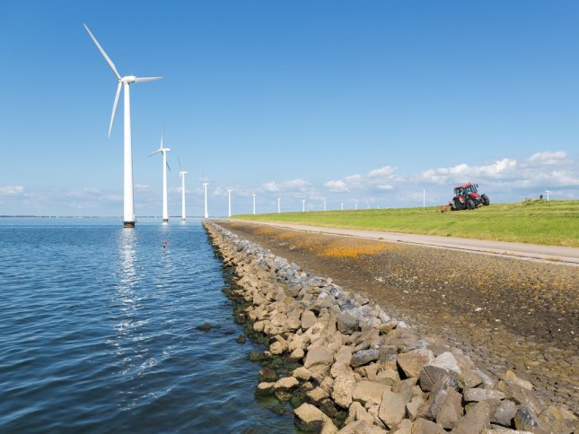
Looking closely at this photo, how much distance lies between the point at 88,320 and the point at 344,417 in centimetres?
1262

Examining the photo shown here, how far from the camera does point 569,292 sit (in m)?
12.2

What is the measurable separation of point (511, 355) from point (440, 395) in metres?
3.08

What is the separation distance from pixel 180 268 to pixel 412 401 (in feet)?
97.9

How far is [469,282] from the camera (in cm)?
1555

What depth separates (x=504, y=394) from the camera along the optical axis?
6.52m

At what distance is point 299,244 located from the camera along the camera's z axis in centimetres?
4185

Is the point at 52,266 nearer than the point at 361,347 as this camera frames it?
No

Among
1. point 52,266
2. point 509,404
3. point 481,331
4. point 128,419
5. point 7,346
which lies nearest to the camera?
point 509,404

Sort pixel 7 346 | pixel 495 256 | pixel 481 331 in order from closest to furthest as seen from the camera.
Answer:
pixel 481 331 < pixel 7 346 < pixel 495 256

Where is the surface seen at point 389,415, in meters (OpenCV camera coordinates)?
(1.76, 3.51, 7.44)

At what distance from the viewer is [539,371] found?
7.99 meters

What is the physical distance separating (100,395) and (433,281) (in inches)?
483

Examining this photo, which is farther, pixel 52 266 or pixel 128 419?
pixel 52 266

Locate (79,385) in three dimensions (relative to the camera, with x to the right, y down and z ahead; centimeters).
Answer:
(-505, 407, 1074)

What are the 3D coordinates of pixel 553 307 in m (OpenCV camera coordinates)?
(7.24, 2.48, 11.27)

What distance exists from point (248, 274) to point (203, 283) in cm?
297

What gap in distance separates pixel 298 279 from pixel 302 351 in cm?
829

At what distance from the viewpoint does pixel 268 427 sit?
27.5 ft

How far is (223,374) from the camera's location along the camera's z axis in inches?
440

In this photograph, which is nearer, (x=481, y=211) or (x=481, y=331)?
(x=481, y=331)

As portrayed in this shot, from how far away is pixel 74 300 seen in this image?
2151 cm

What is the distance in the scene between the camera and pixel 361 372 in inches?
374
